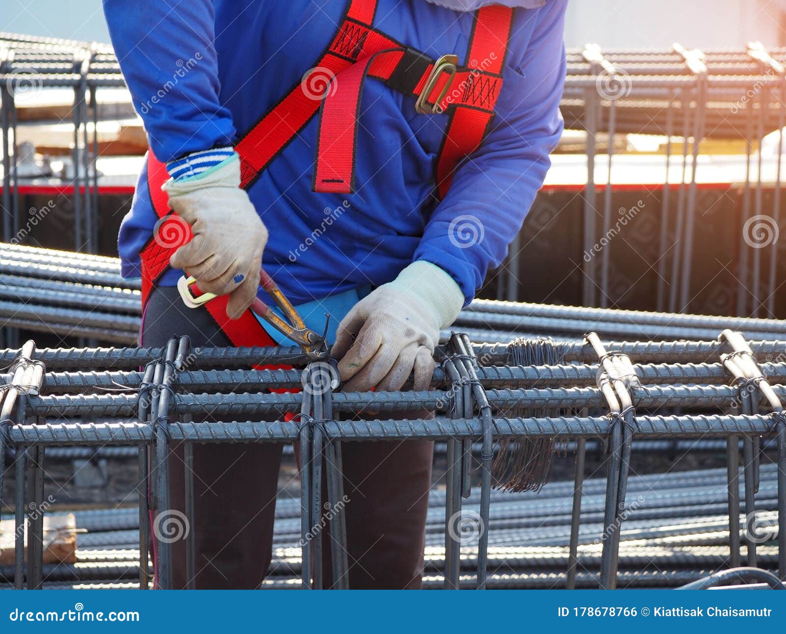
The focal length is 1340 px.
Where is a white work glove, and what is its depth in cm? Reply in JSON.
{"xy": [219, 234], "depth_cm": 167.4}
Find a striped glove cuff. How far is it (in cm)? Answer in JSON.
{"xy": [198, 162], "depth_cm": 166.6}
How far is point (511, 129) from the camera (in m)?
1.87
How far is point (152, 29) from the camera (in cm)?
161.1
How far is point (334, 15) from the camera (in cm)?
169.5
